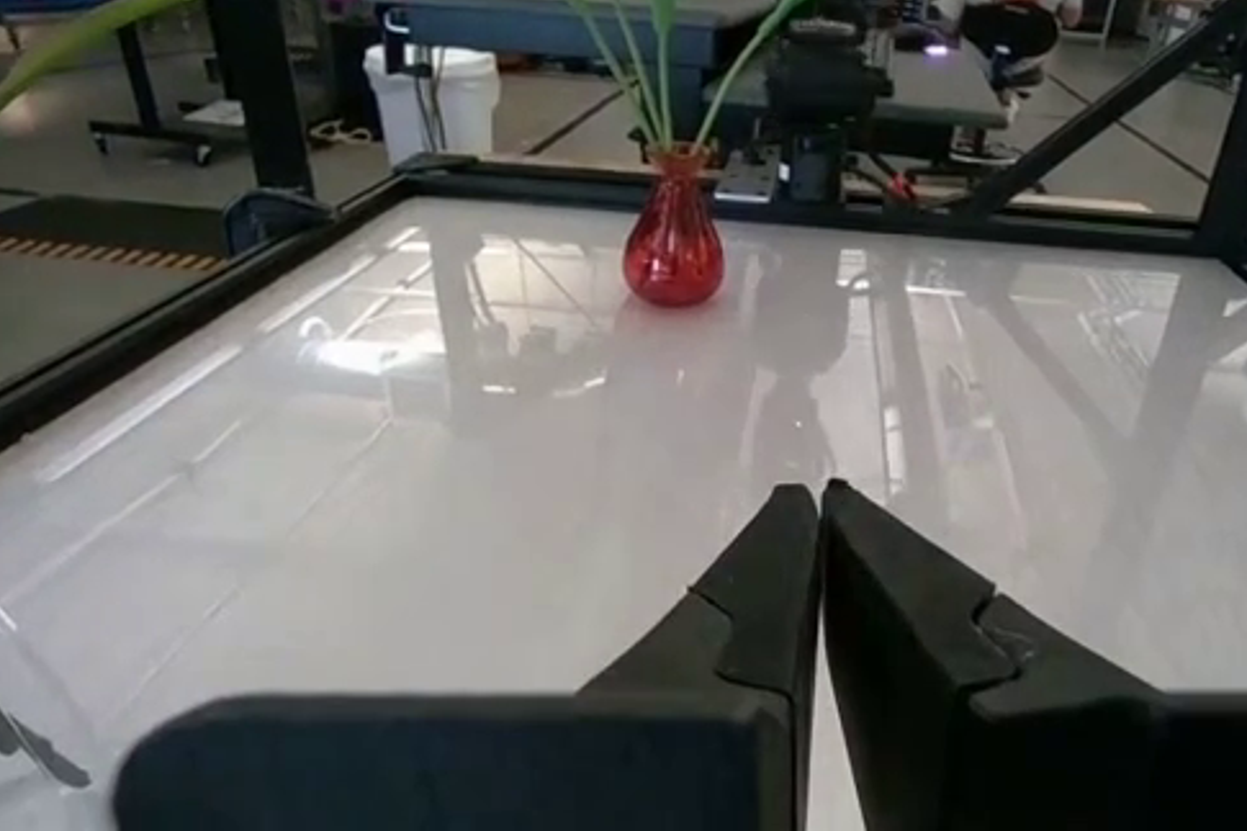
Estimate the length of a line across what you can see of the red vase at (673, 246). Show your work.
Physical size ~ 9.9 cm
Opposite edges: (673, 150), (673, 304)
Size in the image = 304 - 150 = 154 px
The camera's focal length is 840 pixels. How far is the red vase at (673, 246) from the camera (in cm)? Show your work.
Depth = focal length * physical size / size in the image = 840 * 9.9 / 154 = 54.0 cm
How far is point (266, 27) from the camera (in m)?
2.104
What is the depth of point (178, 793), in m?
0.036
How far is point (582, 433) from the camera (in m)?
0.421
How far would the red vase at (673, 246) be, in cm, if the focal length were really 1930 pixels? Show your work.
Depth = focal length * physical size / size in the image = 1930 * 9.9 / 154 = 124.1 cm
